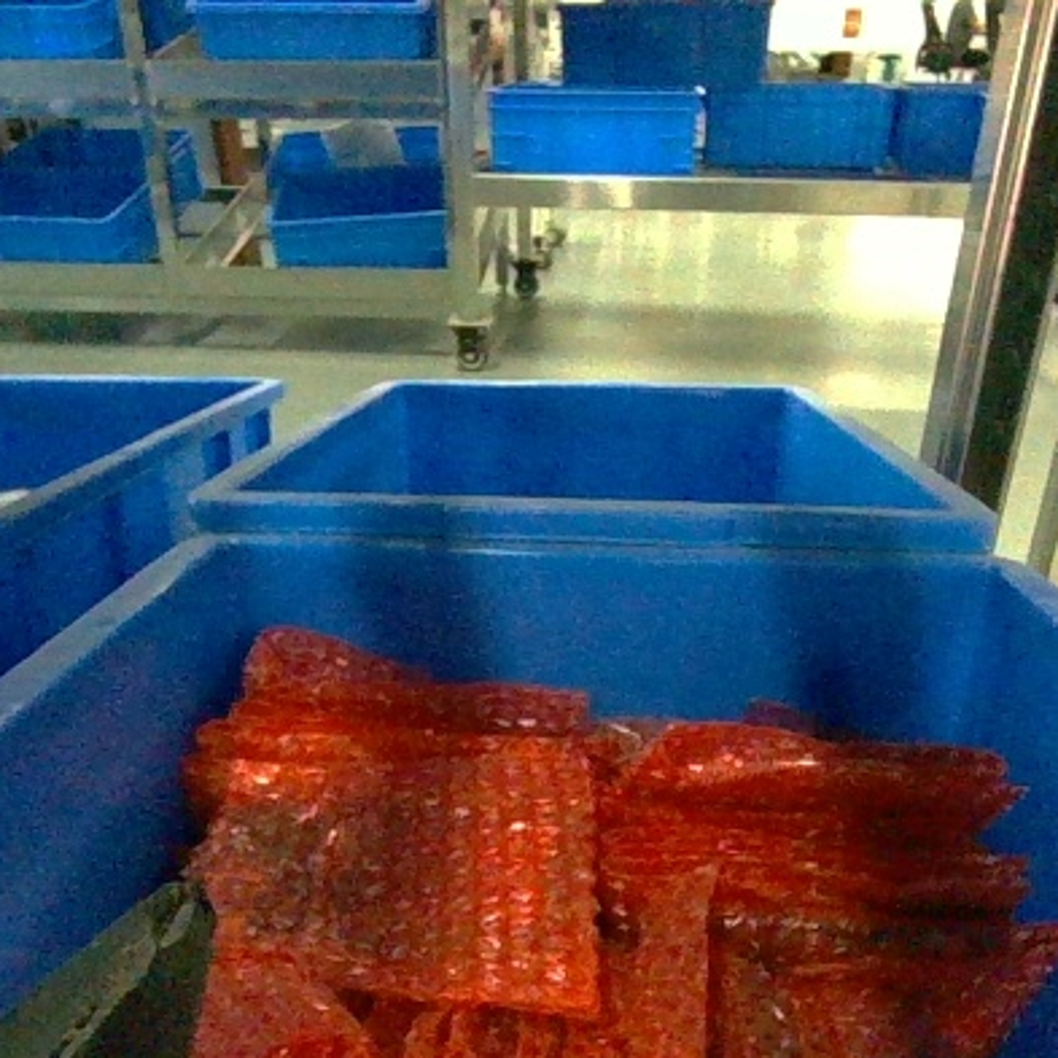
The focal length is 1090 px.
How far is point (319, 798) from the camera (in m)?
0.39
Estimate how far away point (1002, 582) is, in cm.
44.8
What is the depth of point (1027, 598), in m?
0.42
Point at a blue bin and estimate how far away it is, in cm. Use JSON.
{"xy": [429, 459], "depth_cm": 91.7}
